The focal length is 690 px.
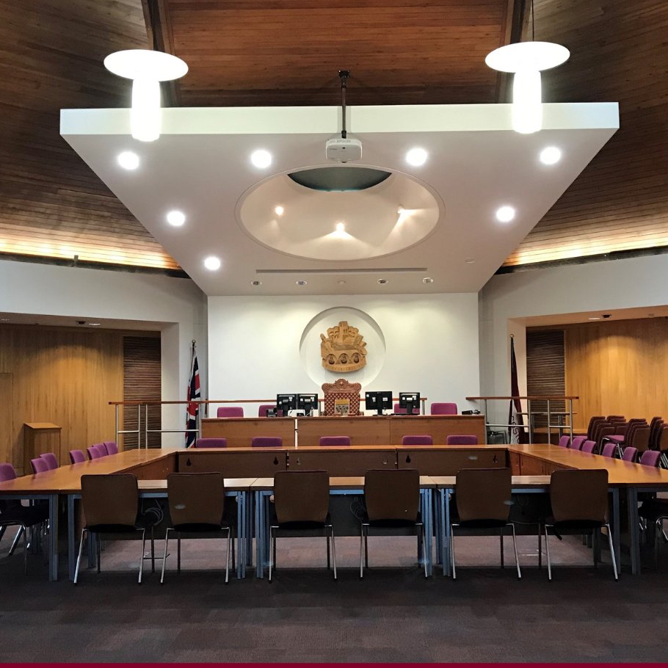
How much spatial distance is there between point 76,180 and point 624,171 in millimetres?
8975

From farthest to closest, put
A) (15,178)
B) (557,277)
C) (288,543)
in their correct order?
(557,277) > (15,178) > (288,543)

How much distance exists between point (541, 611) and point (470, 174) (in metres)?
5.51

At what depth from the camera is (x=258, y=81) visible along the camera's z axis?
8195 mm

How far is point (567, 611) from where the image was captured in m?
4.41

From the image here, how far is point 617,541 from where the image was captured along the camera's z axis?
5497mm

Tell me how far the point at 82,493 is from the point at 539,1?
695 centimetres

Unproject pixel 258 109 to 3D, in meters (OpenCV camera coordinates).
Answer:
(-0.80, -2.35, 7.30)

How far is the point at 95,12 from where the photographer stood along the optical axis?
788 centimetres

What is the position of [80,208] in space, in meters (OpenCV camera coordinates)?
(-4.47, -2.22, 12.26)

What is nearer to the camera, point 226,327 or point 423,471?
point 423,471

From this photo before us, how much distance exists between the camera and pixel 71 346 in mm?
15191

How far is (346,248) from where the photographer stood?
12.5 metres

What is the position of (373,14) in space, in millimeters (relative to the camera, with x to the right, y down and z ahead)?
(409, -3312, 7234)

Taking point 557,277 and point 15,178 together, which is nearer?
point 15,178

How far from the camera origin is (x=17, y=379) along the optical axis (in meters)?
14.5

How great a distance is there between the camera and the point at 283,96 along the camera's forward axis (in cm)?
853

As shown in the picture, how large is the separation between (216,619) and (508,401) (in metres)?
11.1

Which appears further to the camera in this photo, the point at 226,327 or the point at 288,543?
the point at 226,327

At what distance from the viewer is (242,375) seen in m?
14.6

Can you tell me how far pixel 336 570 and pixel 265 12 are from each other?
555 centimetres

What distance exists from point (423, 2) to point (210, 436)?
23.2 ft

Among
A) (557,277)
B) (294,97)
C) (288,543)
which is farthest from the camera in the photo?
(557,277)
